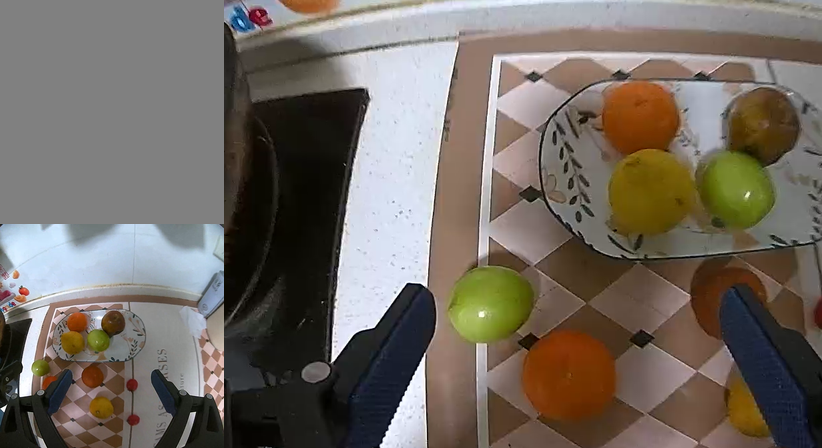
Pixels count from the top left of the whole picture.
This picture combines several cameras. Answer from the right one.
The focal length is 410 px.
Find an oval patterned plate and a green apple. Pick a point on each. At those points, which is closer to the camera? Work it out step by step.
Oval patterned plate: pixel (819, 214), depth ≈ 30.3 cm
Green apple: pixel (491, 303), depth ≈ 24.9 cm
Depths: 24.9 < 30.3
Closer: green apple
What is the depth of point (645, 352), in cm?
27.8
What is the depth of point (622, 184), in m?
0.272
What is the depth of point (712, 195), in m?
0.281
